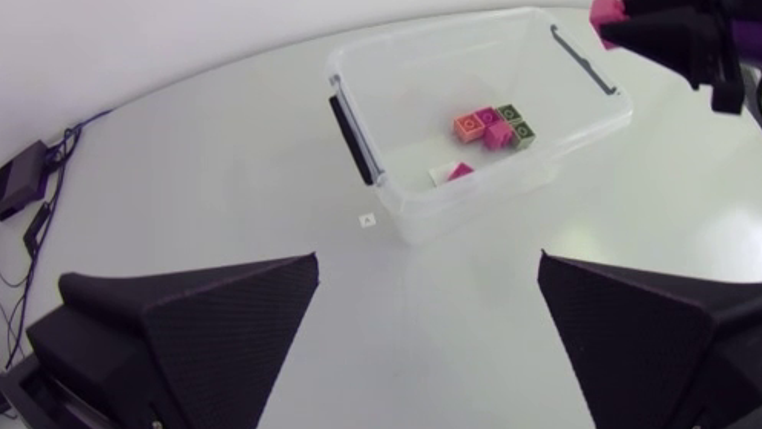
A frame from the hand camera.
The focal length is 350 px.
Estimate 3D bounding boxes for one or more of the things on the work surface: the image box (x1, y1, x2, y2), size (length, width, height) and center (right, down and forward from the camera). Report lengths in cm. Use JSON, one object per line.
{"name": "clear plastic storage box", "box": [328, 8, 632, 244], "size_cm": [30.0, 20.6, 17.7], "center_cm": [11.2, -9.1, 37.4]}

